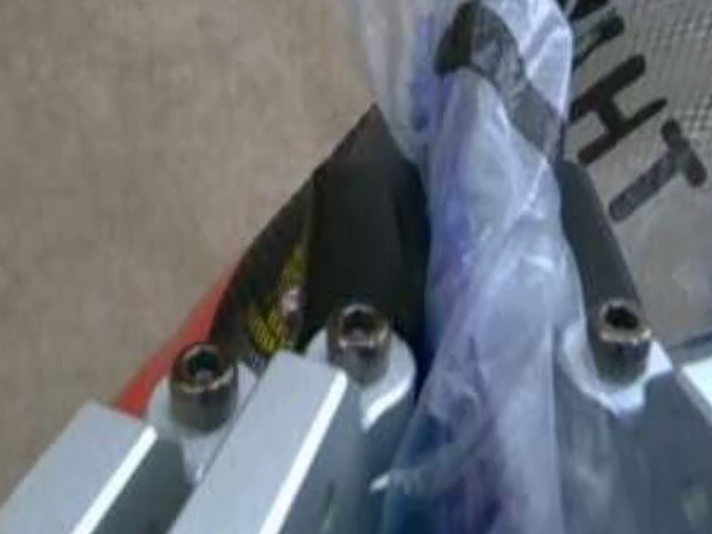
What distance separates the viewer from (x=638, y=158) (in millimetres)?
209

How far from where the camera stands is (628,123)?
0.205 m

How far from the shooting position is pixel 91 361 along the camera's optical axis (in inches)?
19.67

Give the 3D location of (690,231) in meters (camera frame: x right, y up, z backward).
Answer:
(0.095, 0.008, -0.218)

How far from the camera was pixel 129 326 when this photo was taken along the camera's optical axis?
0.519 metres

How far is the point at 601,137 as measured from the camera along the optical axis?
20.5 cm

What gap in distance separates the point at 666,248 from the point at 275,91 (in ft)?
1.623

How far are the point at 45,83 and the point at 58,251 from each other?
117mm

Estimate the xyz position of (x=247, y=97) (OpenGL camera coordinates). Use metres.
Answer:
(-0.093, 0.109, -0.654)

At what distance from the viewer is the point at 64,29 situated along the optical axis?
0.610 m

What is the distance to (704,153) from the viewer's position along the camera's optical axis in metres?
0.211

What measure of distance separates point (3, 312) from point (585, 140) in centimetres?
40.5

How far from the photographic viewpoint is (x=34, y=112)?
564 millimetres

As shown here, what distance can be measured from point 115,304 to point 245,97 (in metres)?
0.194

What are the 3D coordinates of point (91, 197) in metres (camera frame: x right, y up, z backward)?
(-0.189, 0.038, -0.552)

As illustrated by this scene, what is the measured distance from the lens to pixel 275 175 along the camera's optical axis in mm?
628

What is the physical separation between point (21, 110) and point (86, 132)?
47mm
